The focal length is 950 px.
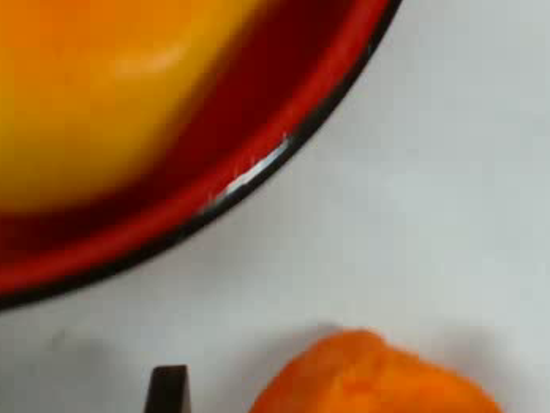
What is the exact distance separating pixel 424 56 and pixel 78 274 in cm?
10.6

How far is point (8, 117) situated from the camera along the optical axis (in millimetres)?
186

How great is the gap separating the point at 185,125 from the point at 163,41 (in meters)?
0.02

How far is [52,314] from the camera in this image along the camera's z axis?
0.23 metres

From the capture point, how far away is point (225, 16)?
199 mm

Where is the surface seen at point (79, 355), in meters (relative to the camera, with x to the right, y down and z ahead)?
(-0.046, 0.035, 0.225)

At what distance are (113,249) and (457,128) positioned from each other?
9.6 centimetres

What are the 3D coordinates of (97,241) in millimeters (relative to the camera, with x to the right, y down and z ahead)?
(-37, 7, 199)

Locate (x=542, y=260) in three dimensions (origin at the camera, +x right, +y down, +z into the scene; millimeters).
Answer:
(66, 13, 239)

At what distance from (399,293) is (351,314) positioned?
13 mm

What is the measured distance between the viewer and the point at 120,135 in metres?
0.20

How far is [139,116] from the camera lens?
0.20 meters

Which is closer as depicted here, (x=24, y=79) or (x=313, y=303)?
(x=24, y=79)

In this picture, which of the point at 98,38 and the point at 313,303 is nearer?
the point at 98,38

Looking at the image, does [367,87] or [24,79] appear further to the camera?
[367,87]

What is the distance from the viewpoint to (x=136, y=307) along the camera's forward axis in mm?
228

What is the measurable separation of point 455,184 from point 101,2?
0.10 m

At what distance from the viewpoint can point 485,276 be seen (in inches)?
9.34

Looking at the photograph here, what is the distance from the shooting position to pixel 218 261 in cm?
23.2

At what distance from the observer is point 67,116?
0.19 m

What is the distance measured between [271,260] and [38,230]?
0.184 feet
